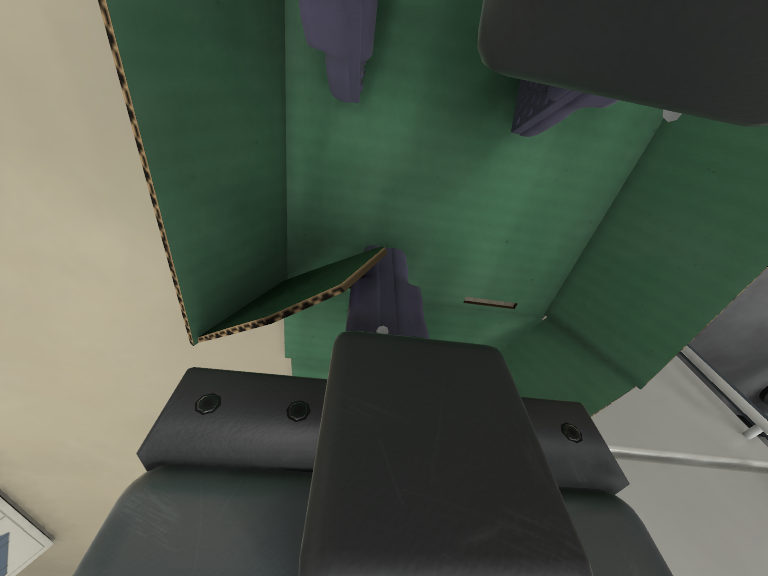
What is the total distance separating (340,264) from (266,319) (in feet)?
0.13

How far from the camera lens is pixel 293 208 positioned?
0.15m

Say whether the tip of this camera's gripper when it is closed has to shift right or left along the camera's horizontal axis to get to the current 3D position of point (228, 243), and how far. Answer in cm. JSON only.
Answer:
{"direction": "left", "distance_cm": 6.0}

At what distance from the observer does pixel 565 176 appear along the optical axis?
14.2 cm

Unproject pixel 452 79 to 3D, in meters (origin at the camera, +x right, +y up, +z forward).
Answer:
(0.026, 0.079, 0.120)

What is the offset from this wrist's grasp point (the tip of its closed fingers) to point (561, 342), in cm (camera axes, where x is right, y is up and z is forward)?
(10.0, -3.9, 1.9)

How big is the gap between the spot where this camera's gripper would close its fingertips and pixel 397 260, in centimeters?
2.0

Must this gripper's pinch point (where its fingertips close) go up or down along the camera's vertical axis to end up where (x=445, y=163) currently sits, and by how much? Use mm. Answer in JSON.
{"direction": "up", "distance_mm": 46}

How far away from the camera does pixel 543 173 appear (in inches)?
5.57

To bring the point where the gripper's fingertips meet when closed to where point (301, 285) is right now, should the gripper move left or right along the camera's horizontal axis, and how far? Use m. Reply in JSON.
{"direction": "left", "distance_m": 0.033}

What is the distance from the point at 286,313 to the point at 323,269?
41 millimetres

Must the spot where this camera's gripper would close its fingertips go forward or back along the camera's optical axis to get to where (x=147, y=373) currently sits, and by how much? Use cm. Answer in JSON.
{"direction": "forward", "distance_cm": 6.3}

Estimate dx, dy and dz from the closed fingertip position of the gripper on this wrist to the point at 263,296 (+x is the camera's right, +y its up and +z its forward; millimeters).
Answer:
(-55, -13, -9)

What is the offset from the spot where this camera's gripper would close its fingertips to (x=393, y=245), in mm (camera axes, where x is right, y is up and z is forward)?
(6, 13, 4)

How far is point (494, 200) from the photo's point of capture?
0.487ft

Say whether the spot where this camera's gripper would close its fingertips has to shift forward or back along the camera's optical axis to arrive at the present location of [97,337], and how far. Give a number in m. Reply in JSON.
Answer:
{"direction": "forward", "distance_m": 0.042}

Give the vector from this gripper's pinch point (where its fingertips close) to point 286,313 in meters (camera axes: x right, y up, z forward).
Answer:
(-0.031, -0.017, -0.052)

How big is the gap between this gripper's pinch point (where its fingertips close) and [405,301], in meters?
0.04

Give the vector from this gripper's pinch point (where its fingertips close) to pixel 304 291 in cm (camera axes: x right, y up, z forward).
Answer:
(-2.8, -1.0, -4.1)

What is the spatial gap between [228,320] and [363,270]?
6.4cm
